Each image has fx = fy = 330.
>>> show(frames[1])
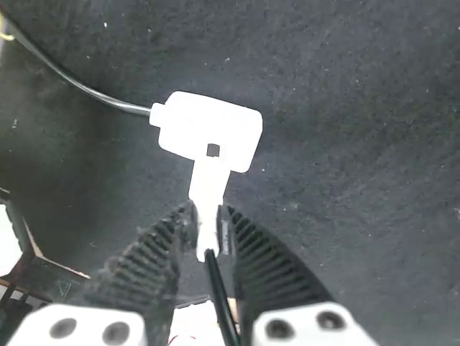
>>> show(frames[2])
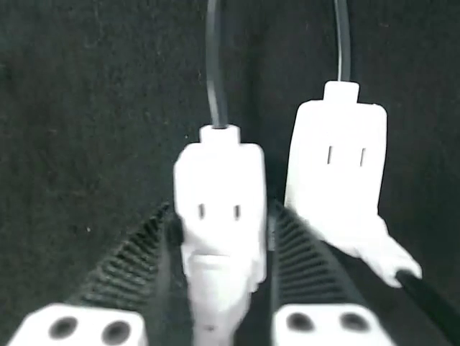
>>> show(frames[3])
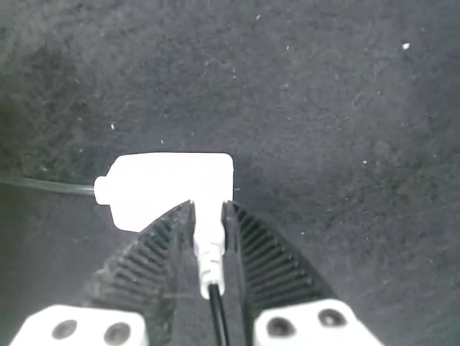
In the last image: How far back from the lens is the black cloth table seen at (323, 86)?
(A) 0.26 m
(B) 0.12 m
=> (B)
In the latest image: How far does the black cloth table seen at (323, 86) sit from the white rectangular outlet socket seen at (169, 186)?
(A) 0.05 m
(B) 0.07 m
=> (B)
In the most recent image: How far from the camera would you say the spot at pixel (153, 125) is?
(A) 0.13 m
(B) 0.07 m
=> (A)
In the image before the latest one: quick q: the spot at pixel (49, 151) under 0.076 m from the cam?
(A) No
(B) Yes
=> (A)
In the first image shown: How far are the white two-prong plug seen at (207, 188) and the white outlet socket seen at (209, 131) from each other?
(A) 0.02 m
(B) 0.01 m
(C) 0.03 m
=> (C)
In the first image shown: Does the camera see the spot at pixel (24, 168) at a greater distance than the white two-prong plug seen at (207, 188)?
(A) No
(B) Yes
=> (B)
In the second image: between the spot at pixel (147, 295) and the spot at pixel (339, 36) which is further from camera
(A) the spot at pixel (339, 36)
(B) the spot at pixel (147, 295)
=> (A)
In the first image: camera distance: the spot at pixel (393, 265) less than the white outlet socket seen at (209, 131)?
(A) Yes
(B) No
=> (B)
